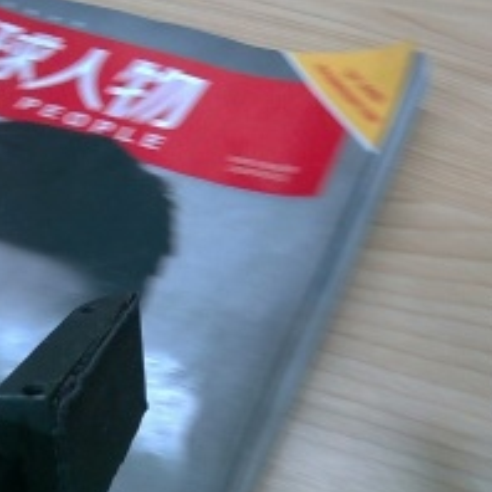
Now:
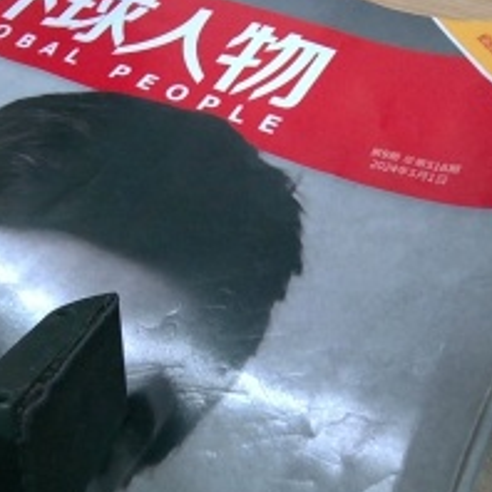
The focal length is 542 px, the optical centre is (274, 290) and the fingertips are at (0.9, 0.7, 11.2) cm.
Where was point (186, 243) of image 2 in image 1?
[84, 238]
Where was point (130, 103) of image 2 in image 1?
[37, 129]
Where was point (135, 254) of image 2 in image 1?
[44, 249]
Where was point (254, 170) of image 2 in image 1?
[140, 178]
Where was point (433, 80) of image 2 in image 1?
[281, 102]
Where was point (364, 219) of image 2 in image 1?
[221, 210]
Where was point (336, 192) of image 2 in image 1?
[202, 191]
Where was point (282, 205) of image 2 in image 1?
[160, 203]
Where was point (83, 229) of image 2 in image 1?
out of view
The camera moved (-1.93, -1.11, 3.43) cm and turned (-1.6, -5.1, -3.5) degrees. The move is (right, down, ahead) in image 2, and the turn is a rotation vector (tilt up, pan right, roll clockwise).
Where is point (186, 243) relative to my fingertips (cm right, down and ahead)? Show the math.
Match in image 1: (84, 238)
Lens distortion: small
Without the rotation = (84, 238) rotated by (1.6, 5.1, 3.5) degrees = (140, 214)
Shift in x = 140 − 186 = -46 px
Pixels from centre = 140 − 274 = -134 px
Depth = (focal length × move right − pixels from centre × move ahead) / shift = (542 × (-1.93) − (-134) × 3.43) / (-46) = (-1046.06 − (-459.62)) / (-46) = -586.44 / (-46) = 12.7 cm
Right of the camera = (x − centre x) × depth / focal length = (186 − 274) × 12.7 / 542 = -2.1 cm
Down from the camera = (y − centre y) × depth / focal length = (243 − 290) × 12.7 / 542 = -1.1 cm
Offset = (right, down, depth) − fingertips = (-2.1, -1.1, 12.7) − (0.9, 0.7, 11.2) = (-3.0, -1.8, 1.5) cm
Is that point where the fingertips would close? no
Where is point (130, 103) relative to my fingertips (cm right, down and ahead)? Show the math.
Match in image 1: (37, 129)
Lens distortion: small, but the shift is too small to rely on once the turn is undone
Depth ≈ 14.6 cm
Right of the camera = (x − centre x) × depth / focal length = (130 − 274) × 14.6 / 542 = -3.9 cm
Down from the camera = (y − centre y) × depth / focal length = (103 − 290) × 14.6 / 542 = -5.0 cm
Offset = (right, down, depth) − fingertips = (-3.9, -5.0, 14.6) − (0.9, 0.7, 11.2) = (-4.8, -5.7, 3.4) cm
Is that point where the fingertips would close? no
